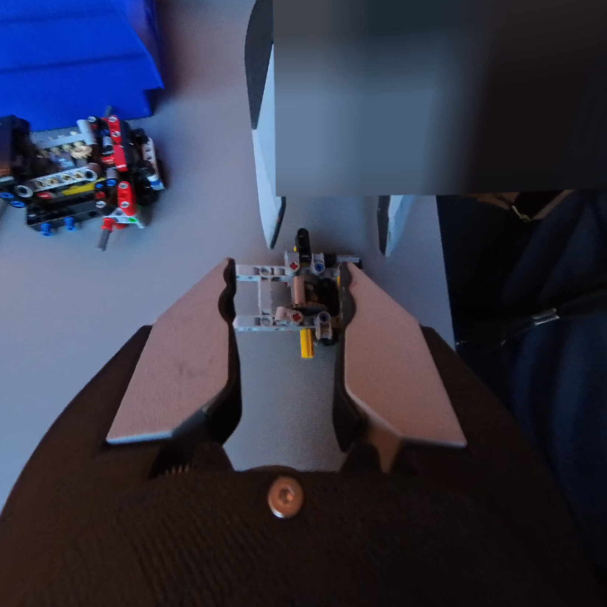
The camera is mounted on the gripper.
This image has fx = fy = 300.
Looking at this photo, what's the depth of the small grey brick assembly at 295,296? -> 17.0 centimetres
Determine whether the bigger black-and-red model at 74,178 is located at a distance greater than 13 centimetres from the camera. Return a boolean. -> true
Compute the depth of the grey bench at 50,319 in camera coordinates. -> 18.3 centimetres
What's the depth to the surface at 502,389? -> 24.8 centimetres
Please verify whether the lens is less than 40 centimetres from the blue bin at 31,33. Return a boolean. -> true
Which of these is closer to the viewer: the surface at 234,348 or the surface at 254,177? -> the surface at 234,348
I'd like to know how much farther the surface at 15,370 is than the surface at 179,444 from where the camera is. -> 10.8 centimetres
